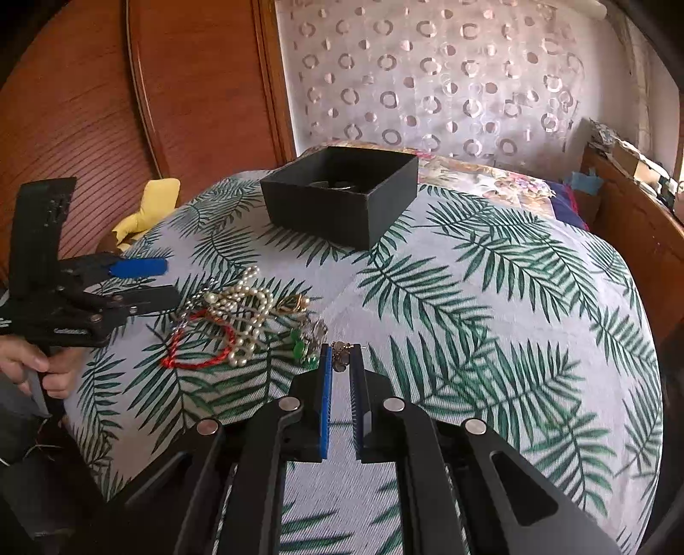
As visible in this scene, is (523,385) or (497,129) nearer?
(523,385)

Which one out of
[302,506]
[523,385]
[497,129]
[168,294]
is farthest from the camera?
[497,129]

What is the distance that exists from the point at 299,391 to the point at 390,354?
85 mm

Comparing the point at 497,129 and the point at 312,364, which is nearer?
the point at 312,364

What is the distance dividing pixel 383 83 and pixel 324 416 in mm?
2190

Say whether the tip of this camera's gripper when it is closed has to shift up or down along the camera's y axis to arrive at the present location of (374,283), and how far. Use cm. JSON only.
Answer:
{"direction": "up", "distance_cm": 4.0}

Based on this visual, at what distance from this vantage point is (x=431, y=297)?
0.188m

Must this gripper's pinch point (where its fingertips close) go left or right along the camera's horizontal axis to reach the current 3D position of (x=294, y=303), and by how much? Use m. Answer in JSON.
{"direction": "left", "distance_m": 0.037}

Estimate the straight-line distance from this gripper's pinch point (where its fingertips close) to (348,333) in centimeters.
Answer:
4.7

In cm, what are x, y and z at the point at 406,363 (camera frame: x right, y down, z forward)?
(4.0, 4.7, 15.4)

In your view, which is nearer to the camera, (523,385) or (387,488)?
(387,488)

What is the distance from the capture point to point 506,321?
0.164m

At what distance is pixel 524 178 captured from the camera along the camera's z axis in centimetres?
102.2

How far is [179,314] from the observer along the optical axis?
0.668 feet

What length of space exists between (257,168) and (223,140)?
0.897ft

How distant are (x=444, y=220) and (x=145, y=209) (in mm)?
669

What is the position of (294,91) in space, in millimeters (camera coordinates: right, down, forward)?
(-403, -1716, 1806)

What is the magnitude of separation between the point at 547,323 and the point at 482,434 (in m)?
0.150

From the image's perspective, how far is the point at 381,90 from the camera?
158.6cm

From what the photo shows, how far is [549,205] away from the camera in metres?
0.838

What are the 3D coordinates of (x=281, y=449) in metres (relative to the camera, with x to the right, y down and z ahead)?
(-0.017, 0.046, 0.063)

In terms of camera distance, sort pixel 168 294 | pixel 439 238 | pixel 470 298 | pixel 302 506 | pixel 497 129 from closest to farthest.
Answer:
pixel 302 506
pixel 168 294
pixel 470 298
pixel 439 238
pixel 497 129

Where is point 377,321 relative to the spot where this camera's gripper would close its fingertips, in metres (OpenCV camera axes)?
(0.024, -0.013, 0.050)

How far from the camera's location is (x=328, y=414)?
3.18 inches

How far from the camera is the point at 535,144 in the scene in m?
1.334

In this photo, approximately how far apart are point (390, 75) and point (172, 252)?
2.037 metres

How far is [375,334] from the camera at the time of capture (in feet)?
0.566
